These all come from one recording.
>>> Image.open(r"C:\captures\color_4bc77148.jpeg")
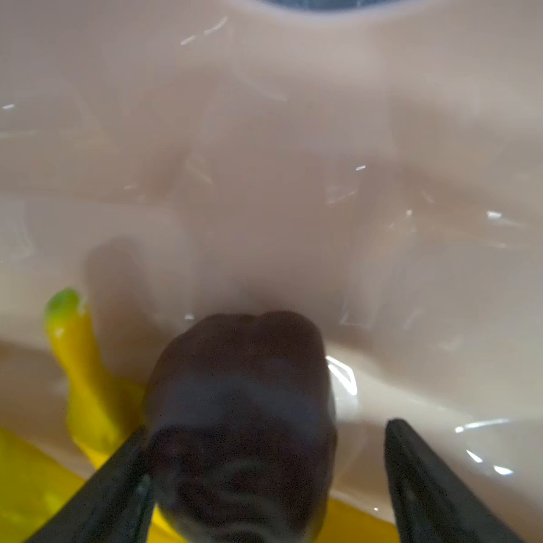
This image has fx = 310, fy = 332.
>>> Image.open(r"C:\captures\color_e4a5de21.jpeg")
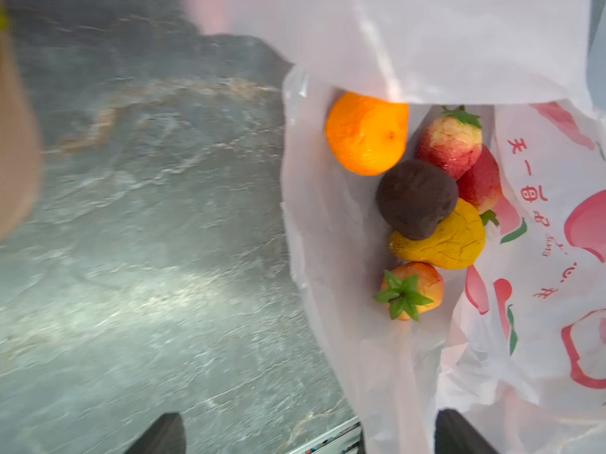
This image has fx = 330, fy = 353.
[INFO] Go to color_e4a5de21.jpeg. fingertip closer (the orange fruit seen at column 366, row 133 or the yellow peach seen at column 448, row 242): orange fruit
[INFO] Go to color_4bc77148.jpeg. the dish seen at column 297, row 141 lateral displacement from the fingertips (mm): right: 8
